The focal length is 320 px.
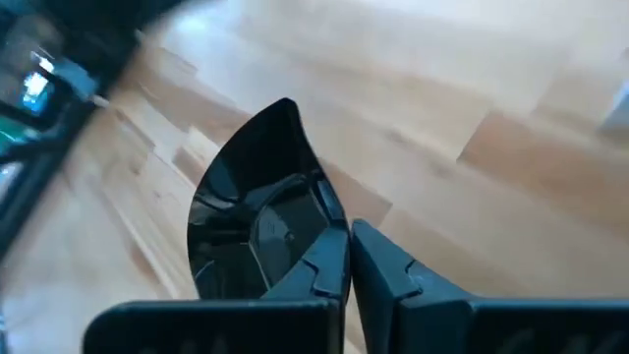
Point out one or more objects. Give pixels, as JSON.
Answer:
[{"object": "glossy black teardrop-shaped mini plate", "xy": [251, 201]}]

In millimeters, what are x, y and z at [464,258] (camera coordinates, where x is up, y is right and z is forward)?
(-46, 82, 181)

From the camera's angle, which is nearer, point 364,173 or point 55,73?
point 364,173

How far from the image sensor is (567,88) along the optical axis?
0.179 metres

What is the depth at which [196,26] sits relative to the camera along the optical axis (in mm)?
392

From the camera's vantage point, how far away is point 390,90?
0.769 ft

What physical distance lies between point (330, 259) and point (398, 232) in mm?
139

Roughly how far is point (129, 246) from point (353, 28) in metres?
0.312

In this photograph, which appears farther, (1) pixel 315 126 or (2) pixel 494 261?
(1) pixel 315 126

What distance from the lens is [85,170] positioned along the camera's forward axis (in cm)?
42.7

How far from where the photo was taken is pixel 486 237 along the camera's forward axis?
0.587 feet

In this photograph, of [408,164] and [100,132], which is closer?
[408,164]

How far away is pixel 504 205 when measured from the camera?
179 mm

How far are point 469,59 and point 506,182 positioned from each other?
0.088 meters

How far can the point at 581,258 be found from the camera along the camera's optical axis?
0.156 meters

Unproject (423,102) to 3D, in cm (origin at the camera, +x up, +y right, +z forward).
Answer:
(5.2, 7.1, 22.0)

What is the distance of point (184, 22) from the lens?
1.346 ft

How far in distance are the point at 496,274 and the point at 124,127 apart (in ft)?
1.445
